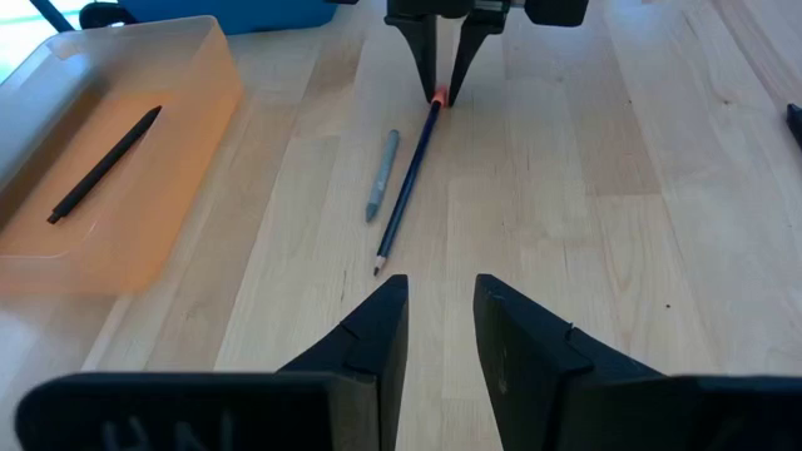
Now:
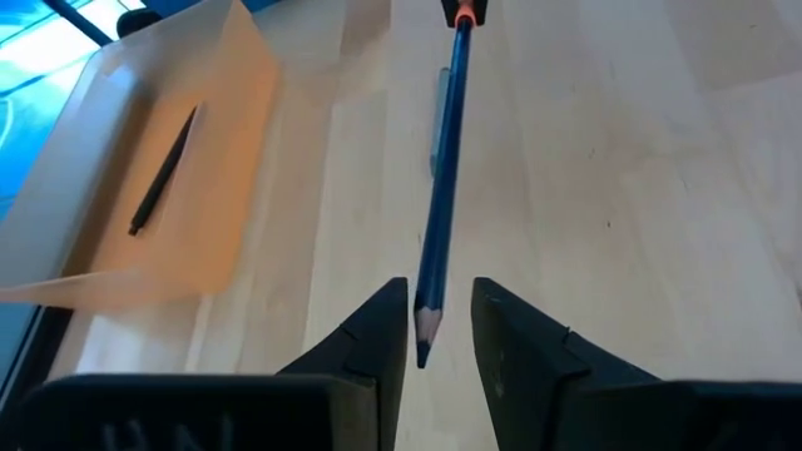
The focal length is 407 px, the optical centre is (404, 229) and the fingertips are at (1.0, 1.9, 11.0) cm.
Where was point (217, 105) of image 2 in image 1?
[177, 112]
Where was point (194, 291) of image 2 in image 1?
[111, 290]
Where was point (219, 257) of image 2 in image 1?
[146, 261]
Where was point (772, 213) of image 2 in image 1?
[622, 299]
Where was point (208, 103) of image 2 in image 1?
[168, 108]
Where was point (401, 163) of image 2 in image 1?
[341, 206]
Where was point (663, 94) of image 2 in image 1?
[562, 191]
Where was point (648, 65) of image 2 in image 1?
[555, 166]
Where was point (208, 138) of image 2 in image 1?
[162, 145]
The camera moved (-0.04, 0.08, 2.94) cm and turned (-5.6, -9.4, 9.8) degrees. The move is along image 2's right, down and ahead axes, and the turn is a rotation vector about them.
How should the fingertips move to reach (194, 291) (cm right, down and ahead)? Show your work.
In image 1: (111, 290)
Lens distortion: small, but the parallax is too slight for a reliable depth
Estimated depth ≈ 29.0 cm
Right of the camera = (x - centre x) · depth / focal length = (194 - 404) · 29.0 / 407 = -15.0 cm
Down from the camera = (y - centre y) · depth / focal length = (291 - 229) · 29.0 / 407 = 4.4 cm
Offset = (right, down, depth) - fingertips = (-15.0, 4.4, 29.0) - (1.0, 1.9, 11.0) = (-16.0, 2.5, 18.0) cm
Between the fingers? no
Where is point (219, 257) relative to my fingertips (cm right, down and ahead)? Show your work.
In image 1: (146, 261)
Lens distortion: small, but the parallax is too slight for a reliable depth
Estimated depth ≈ 28.3 cm
Right of the camera = (x - centre x) · depth / focal length = (219 - 404) · 28.3 / 407 = -12.9 cm
Down from the camera = (y - centre y) · depth / focal length = (257 - 229) · 28.3 / 407 = 1.9 cm
Offset = (right, down, depth) - fingertips = (-12.9, 1.9, 28.3) - (1.0, 1.9, 11.0) = (-13.9, 0.0, 17.3) cm
Between the fingers? no
